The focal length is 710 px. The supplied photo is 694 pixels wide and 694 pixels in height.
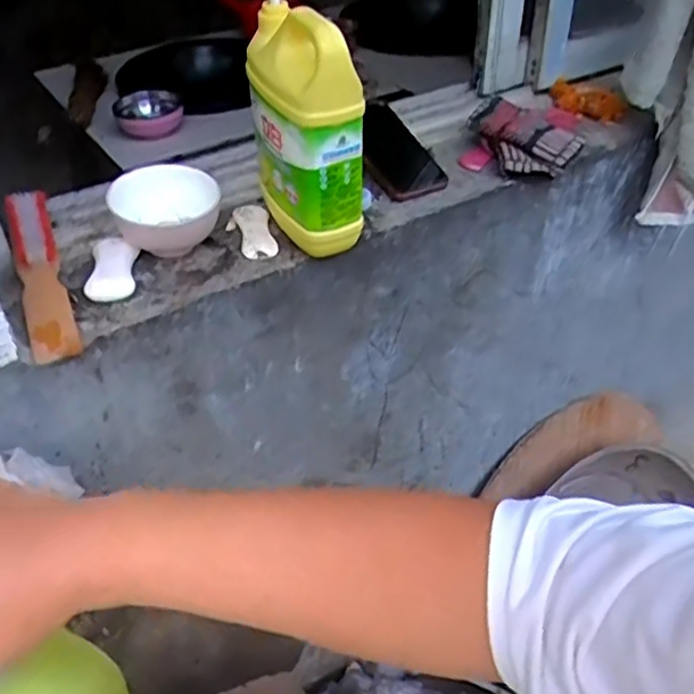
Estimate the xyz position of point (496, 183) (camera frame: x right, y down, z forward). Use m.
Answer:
(0.179, -0.196, 0.848)

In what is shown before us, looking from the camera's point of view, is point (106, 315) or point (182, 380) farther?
point (182, 380)

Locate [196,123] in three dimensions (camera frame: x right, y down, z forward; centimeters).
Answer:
(-33.0, -49.0, 154.8)

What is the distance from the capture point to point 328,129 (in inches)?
24.41

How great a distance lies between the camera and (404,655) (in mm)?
322

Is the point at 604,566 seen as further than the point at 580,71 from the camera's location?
No

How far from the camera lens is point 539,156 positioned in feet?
2.753

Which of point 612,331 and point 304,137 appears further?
point 612,331

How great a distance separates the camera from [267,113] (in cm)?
66.6

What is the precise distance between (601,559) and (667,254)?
0.925 meters

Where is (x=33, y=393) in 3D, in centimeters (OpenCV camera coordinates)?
(-28.4, 4.2, 64.0)

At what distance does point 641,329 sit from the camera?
122.7 centimetres

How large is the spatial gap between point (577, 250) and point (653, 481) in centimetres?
55.1

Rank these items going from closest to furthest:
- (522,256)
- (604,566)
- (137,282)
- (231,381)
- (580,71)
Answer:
1. (604,566)
2. (137,282)
3. (231,381)
4. (522,256)
5. (580,71)

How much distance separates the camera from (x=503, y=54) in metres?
0.971

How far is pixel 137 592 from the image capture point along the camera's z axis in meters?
0.311

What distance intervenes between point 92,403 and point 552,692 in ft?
1.696

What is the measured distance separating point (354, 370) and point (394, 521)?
538 millimetres

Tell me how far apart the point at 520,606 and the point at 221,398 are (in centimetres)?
52.4

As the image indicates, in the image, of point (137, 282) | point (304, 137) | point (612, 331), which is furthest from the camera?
point (612, 331)

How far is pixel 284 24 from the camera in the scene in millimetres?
620

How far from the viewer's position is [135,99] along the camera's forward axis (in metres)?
1.503

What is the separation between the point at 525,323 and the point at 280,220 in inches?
17.17
